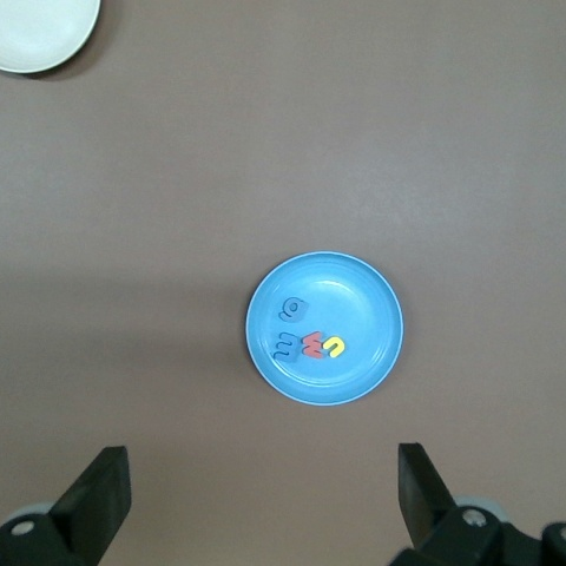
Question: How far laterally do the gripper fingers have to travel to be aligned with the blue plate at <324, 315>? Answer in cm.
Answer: Right 5.3 cm.

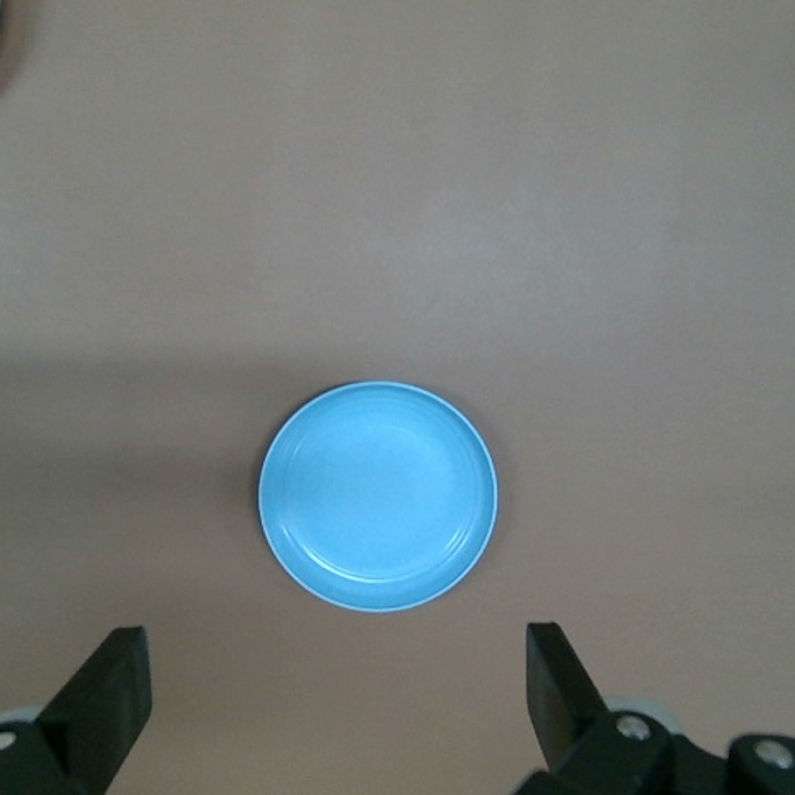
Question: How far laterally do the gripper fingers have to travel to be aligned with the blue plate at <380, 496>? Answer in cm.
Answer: Right 1.3 cm.

